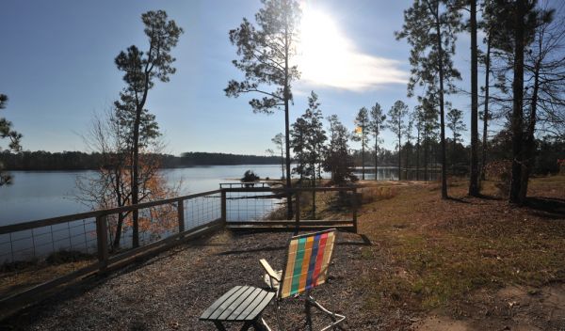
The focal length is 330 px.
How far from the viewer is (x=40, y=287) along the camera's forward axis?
14.3 feet

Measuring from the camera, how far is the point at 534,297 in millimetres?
3969

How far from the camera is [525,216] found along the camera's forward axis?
29.7 feet

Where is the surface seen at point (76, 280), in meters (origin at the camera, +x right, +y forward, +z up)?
(-3.16, 5.07, -1.77)

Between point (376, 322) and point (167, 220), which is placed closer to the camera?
point (376, 322)

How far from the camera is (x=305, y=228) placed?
8.73 meters

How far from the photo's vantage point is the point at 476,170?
14.3 metres

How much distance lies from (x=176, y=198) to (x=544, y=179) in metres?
22.3

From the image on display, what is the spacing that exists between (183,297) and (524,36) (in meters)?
11.9

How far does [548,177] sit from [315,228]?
21884mm

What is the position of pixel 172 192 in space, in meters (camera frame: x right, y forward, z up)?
(-7.31, 21.98, -1.79)

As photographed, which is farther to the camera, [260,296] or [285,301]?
[285,301]

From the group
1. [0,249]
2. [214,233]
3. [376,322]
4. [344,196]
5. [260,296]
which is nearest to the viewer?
[260,296]

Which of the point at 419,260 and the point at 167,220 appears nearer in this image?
the point at 419,260

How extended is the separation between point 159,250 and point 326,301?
4.07 metres

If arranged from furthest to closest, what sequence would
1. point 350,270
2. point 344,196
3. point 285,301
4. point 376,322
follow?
point 344,196 → point 350,270 → point 285,301 → point 376,322

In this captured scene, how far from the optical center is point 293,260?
3.19m

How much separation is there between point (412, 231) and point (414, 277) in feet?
14.4

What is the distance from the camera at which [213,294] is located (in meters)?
4.57

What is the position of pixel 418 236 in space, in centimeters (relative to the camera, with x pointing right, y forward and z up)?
(333, 808, -174)

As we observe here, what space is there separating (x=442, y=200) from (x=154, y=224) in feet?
49.9

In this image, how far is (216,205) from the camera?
9602 mm

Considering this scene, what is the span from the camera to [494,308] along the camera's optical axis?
3.74m
